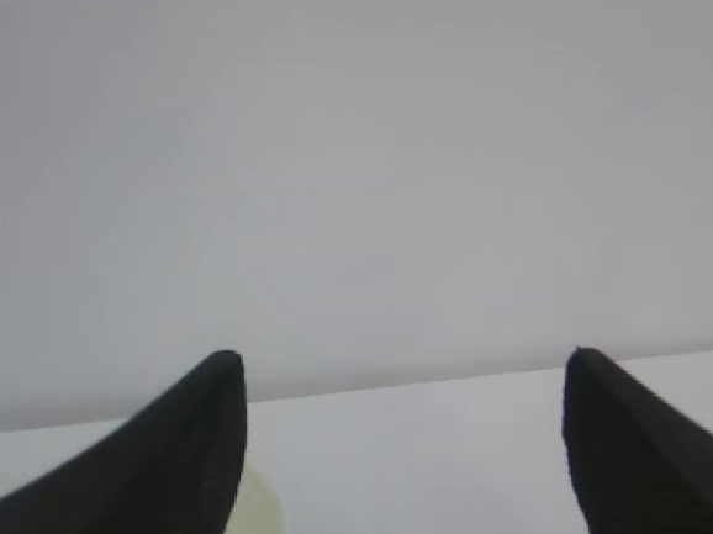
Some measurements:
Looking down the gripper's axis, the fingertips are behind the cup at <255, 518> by 7 cm.
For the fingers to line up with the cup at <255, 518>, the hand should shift 5 cm to the left.
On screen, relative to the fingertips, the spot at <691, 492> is lower.
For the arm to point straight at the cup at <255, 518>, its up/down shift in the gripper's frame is 11 cm down.
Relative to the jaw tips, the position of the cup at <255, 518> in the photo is lower.
